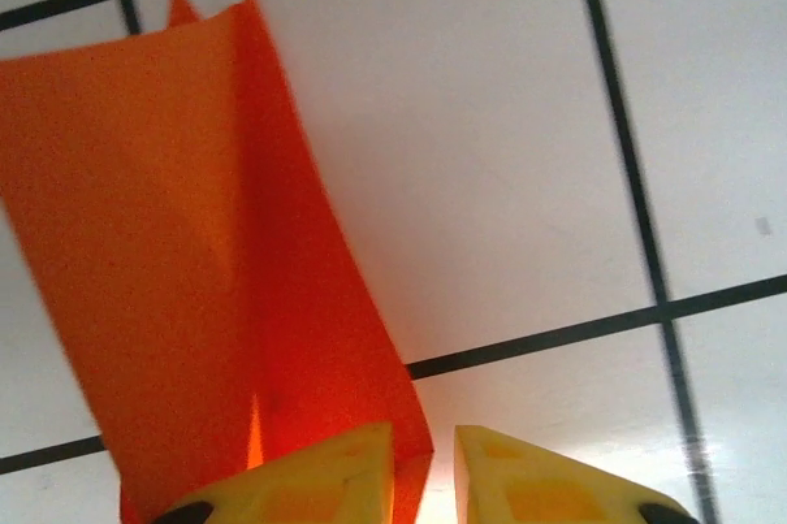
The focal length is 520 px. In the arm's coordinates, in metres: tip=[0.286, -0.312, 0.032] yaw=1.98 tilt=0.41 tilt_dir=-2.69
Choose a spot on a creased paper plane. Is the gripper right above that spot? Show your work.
Creased paper plane: pixel (195, 272)
Spot straight below the gripper: (422, 405)
Gap right in the image: about -0.050 m
Gap up in the image: about 0.031 m
Image right, in the arm's axes = (cos(yaw), sin(yaw)) = (cos(1.98), sin(1.98)) = (-0.398, 0.917)
Image up, in the arm's axes = (-sin(yaw), cos(yaw)) = (-0.917, -0.398)
Move = gap right * image right + gap up * image up = -0.050 * (-0.398, 0.917) + 0.031 * (-0.917, -0.398) = (-0.009, -0.058) m
Target = tip + move = (0.286, -0.312) + (-0.009, -0.058) = (0.277, -0.370) m
Length of the move = sqrt((-0.009)^2 + (-0.058)^2) = 0.059 m
Lined up (within 0.02 m)? 0.059 >= 0.02, so no
